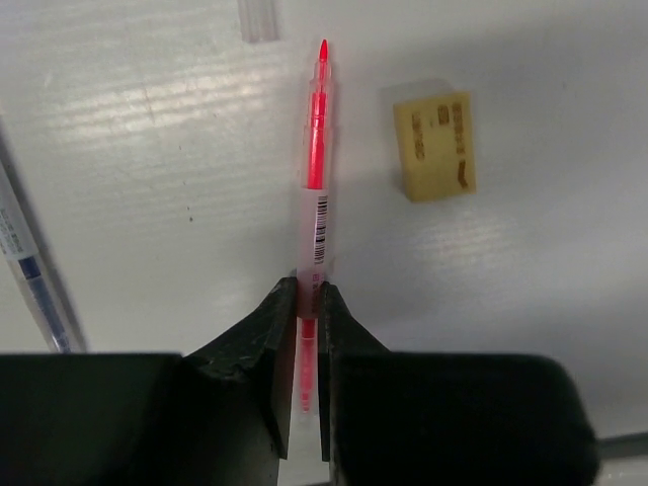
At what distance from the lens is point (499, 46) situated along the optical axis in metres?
0.127

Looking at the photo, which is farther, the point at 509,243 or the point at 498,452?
the point at 509,243

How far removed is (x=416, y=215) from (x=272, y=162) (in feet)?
0.180

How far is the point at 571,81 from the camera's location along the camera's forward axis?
13.1 centimetres

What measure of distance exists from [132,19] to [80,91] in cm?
2.9

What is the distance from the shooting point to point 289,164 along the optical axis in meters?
0.138

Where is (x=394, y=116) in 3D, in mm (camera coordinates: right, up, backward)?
(23, 43, -131)

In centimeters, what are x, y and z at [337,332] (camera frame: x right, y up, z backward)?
(0.3, -2.0, -9.3)

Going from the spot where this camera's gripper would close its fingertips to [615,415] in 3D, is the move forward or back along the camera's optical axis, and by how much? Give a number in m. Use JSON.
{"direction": "forward", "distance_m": 0.029}

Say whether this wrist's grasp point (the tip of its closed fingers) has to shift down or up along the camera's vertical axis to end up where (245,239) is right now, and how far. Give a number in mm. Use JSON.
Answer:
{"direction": "up", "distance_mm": 19}

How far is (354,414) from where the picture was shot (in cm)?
3.1

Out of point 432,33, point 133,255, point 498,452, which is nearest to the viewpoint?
point 498,452

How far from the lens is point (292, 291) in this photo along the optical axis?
131 millimetres

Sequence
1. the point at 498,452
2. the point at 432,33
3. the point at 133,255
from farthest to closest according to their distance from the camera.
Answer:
the point at 133,255, the point at 432,33, the point at 498,452

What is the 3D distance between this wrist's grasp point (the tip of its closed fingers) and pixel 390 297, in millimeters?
33

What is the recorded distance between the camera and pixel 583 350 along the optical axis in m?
0.166

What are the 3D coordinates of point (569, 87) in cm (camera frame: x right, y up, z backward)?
(8.2, 5.3, -13.1)

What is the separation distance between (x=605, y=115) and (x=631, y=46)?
0.071 ft

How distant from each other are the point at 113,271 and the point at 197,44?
8.7cm

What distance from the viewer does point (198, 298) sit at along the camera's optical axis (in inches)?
6.05

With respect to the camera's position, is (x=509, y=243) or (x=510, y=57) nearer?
(x=510, y=57)

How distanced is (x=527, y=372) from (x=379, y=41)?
4.70 inches

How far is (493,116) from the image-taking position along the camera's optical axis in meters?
0.134

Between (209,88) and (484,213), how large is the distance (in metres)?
0.105

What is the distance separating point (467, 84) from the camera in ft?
0.428

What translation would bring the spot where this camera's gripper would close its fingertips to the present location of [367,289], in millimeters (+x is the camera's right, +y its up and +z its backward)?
(23, 0, -5)

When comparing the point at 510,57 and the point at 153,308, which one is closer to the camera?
the point at 510,57
